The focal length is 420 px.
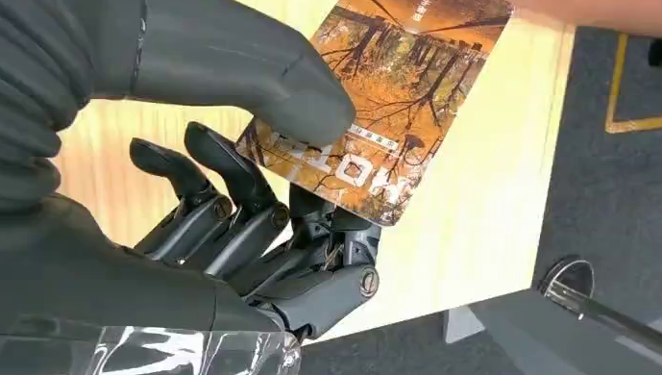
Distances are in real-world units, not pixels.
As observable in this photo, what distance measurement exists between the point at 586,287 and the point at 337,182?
2174 mm

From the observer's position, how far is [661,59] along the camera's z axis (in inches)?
70.79

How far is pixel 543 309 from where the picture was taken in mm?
1346

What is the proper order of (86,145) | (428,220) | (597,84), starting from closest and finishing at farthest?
(86,145)
(428,220)
(597,84)

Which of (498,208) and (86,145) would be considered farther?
(498,208)

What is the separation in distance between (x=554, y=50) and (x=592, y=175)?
165.4 cm

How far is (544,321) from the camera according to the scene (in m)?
1.29

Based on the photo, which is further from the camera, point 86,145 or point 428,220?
point 428,220

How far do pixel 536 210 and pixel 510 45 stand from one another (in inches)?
6.73

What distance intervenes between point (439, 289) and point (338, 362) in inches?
42.26

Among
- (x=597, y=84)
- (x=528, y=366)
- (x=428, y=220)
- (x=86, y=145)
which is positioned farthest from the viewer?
(x=597, y=84)

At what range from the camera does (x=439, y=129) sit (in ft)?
0.39

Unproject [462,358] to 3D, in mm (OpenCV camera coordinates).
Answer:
(523, 677, 1620)

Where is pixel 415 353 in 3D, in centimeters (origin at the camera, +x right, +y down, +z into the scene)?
(31.0, 60.7, 150.2)

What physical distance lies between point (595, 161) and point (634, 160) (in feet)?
1.07

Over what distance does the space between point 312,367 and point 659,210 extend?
200.7 cm

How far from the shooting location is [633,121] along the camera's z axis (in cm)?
180.8

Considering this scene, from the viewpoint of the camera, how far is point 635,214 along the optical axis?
6.569 feet

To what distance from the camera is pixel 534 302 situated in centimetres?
138.9

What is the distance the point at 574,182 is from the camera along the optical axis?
1.71m

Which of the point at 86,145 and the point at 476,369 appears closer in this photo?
the point at 86,145

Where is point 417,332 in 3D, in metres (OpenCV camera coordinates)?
(0.312, 0.520, 1.478)

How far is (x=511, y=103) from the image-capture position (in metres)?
0.37
